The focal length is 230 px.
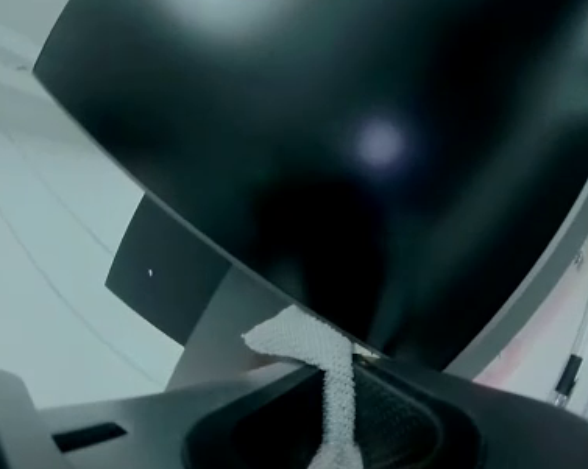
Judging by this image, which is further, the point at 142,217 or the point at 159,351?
the point at 159,351

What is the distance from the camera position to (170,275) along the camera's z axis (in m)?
0.371

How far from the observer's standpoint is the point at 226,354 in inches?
9.14

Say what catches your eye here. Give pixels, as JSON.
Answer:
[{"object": "monitor", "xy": [367, 49]}, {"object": "grey cloth", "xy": [337, 427]}]

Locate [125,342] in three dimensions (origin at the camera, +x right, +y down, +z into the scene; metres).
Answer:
(-0.499, 0.301, 0.598)

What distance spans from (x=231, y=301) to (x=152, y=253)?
0.227 meters

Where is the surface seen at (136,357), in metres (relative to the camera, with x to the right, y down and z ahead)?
(-0.455, 0.336, 0.578)

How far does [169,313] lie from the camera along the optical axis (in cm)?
37.8

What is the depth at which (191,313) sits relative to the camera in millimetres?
376

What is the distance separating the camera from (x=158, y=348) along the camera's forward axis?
25.72 inches

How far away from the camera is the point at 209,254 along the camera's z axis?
1.194 ft

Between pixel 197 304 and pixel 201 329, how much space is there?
0.508ft

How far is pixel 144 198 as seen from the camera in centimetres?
36.1

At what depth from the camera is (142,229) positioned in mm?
367

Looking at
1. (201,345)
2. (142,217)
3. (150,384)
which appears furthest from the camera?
(150,384)

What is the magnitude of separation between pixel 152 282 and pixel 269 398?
0.379m

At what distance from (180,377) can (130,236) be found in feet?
0.808

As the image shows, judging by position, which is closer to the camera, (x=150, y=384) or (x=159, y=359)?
(x=150, y=384)
